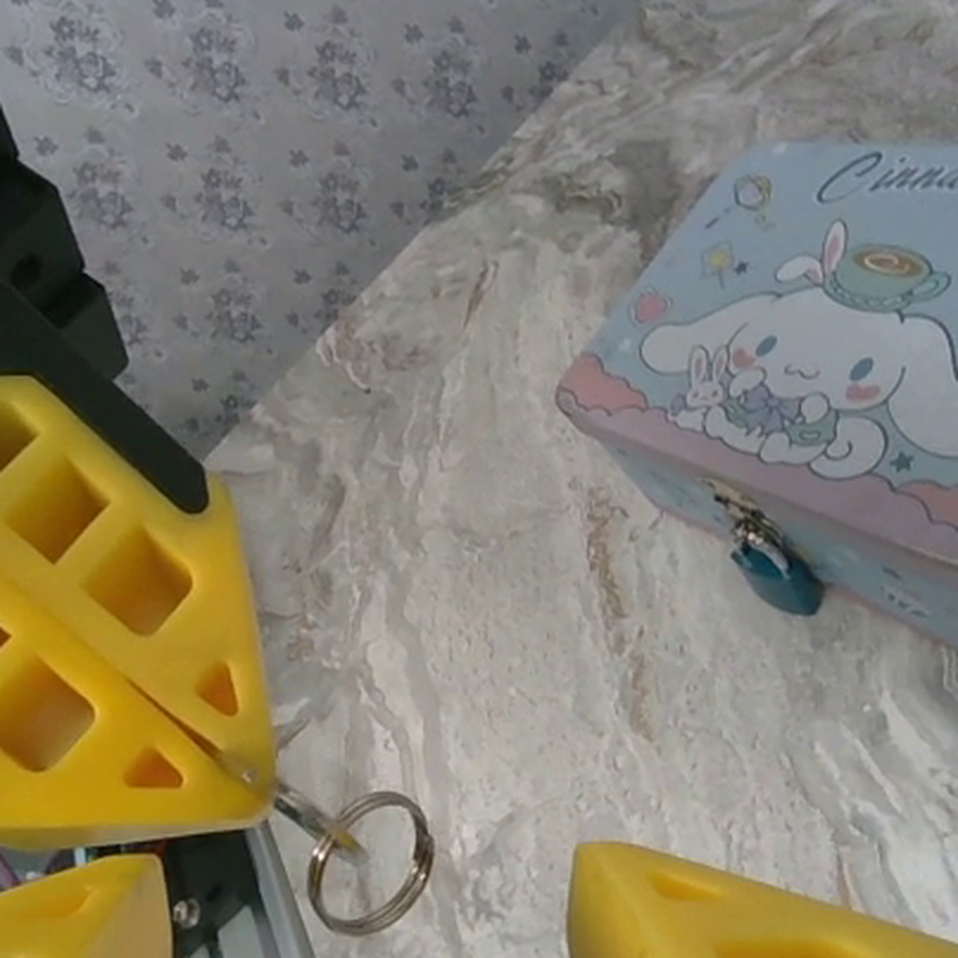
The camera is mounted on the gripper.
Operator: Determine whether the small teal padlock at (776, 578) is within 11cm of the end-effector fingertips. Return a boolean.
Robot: false
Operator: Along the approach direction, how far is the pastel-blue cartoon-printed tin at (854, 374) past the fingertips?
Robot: 19.6cm
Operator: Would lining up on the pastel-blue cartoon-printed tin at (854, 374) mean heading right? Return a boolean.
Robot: true
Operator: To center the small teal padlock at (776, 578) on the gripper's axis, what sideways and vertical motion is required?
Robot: right: 14.0cm and down: 7.2cm
